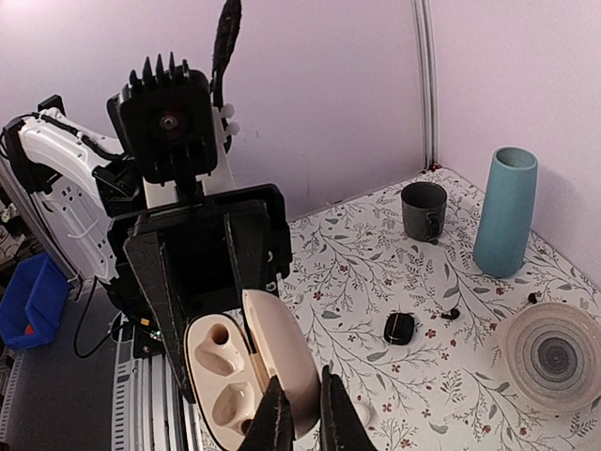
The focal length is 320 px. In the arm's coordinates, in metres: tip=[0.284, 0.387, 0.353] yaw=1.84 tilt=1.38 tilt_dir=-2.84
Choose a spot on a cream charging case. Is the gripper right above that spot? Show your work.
Cream charging case: pixel (230, 378)
Where the gripper would land: (306, 387)
Error right in the image ≈ -0.024 m
Error up in the image ≈ 0.003 m
Image right, in the arm's axes = (cos(yaw), sin(yaw)) = (cos(1.84), sin(1.84)) = (-0.266, 0.964)
Image up, in the arm's axes = (-sin(yaw), cos(yaw)) = (-0.964, -0.266)
Move = error right * image right + error up * image up = -0.024 * (-0.266, 0.964) + 0.003 * (-0.964, -0.266) = (0.003, -0.024) m
Goal = tip + move = (0.284, 0.387) + (0.003, -0.024) = (0.287, 0.363) m
Length of the move = sqrt(0.003^2 + (-0.024)^2) = 0.024 m
Lined up (within 0.02 m)? 0.024 >= 0.02, so no
